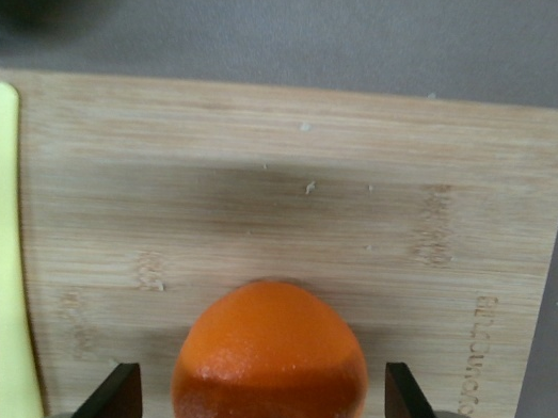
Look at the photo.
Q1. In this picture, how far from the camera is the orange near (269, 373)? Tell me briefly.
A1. The orange near (269, 373) is at a depth of 0.135 m.

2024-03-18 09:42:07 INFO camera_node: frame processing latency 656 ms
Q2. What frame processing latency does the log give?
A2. 656 ms

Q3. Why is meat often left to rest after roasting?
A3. Resting helps the meat hold on to its juices when it is cut.

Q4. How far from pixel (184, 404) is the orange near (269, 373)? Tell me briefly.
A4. Pixel (184, 404) lies at a distance from the orange near (269, 373) of about 0.033 m.

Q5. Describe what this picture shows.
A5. A round orange fruit sits between two dark gripper fingers over a wooden board with a few crumbs on it, with a yellow-green object at the left edge.

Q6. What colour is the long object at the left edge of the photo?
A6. Pale yellow-green

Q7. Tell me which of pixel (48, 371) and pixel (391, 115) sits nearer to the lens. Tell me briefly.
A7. Looking at pixel (48, 371) and pixel (391, 115), what sits nearer the lens is pixel (391, 115).

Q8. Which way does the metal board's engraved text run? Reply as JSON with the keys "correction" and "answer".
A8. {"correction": "The board is wooden, not metal.", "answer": "The text runs vertically along the right side of the board."}

